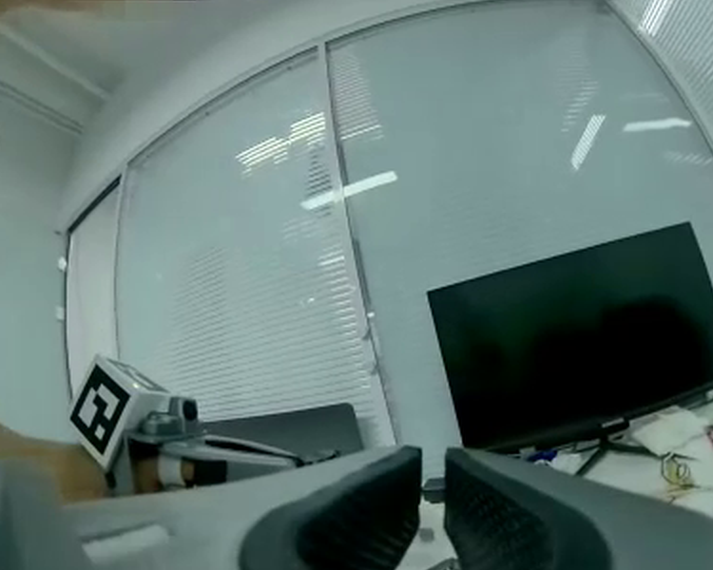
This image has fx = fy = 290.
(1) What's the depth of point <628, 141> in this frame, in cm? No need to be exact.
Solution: 59 cm
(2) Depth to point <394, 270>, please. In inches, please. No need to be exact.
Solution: 31 in
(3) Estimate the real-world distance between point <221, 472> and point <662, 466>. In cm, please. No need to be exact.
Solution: 69 cm
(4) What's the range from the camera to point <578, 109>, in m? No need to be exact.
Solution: 0.67 m
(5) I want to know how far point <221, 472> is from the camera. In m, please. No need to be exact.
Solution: 0.18 m
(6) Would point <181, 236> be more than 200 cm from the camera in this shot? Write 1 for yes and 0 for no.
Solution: 0
